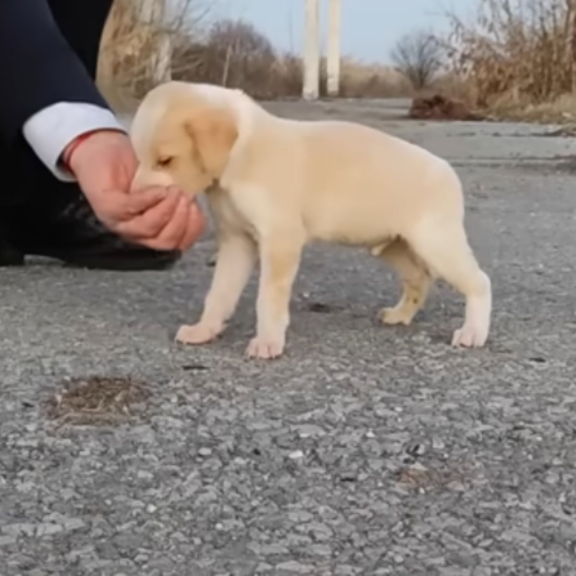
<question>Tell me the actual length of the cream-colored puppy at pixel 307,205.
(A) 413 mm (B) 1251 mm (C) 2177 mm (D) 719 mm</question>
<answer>(A) 413 mm</answer>
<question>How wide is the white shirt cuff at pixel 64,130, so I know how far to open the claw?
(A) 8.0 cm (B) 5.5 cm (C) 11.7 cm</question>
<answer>(A) 8.0 cm</answer>
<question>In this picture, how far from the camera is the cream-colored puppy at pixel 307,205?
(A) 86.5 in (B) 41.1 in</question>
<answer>(A) 86.5 in</answer>
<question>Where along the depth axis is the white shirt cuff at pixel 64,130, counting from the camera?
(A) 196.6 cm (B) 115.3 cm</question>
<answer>(A) 196.6 cm</answer>
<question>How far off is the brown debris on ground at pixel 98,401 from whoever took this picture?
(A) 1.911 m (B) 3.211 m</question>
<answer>(A) 1.911 m</answer>
